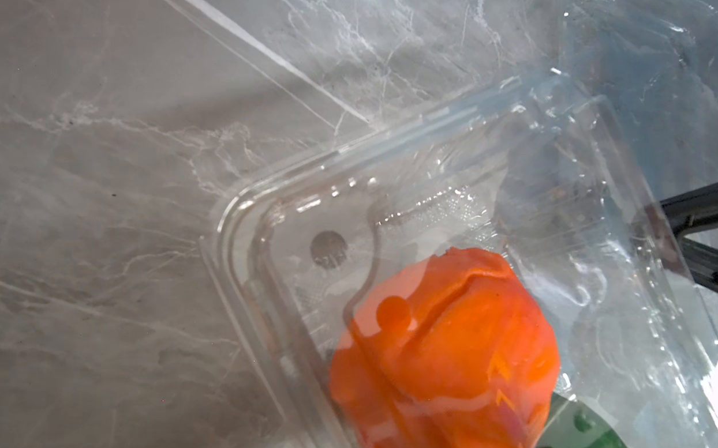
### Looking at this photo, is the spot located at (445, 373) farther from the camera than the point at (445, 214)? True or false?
false

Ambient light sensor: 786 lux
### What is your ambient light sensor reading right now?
My ambient light sensor reads 786 lux.

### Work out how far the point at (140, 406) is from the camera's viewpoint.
0.135m

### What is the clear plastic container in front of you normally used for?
Holding and displaying food

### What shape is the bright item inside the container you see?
It is a rounded, slightly lumpy shape with creases.

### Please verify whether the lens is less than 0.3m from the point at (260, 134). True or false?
true

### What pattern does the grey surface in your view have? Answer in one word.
Marbled

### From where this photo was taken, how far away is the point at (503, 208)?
0.185m

